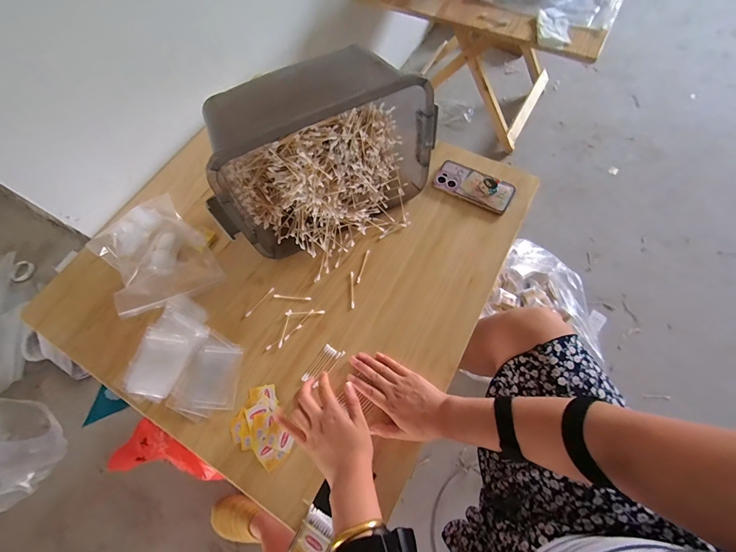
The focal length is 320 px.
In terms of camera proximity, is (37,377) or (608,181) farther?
(608,181)

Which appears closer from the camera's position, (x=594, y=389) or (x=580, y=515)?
(x=580, y=515)

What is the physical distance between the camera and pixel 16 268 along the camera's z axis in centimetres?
123.9

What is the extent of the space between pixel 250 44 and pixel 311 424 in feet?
4.214

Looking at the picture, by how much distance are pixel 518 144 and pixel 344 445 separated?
58.00 inches

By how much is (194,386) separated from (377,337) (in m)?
0.323

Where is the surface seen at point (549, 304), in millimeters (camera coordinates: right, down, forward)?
(579, 92, 1007)

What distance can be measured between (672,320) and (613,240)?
0.351m

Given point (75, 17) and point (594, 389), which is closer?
point (594, 389)

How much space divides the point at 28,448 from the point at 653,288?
2.065m

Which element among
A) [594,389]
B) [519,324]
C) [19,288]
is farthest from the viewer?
[19,288]

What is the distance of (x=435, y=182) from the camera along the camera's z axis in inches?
26.80

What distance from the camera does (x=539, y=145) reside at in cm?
141.2

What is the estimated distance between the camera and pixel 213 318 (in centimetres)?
57.9

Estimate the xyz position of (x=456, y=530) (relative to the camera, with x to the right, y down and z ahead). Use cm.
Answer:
(15.6, 44.8, 55.6)

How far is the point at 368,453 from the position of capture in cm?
42.0

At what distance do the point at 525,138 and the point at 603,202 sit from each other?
428mm

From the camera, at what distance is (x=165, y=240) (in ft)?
2.026

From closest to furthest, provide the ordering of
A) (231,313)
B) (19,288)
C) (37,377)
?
(231,313)
(37,377)
(19,288)

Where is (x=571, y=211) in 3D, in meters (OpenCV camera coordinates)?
(0.843, -0.269, 1.305)

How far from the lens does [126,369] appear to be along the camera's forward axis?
562mm

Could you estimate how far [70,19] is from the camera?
3.018ft

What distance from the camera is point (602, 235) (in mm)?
1264
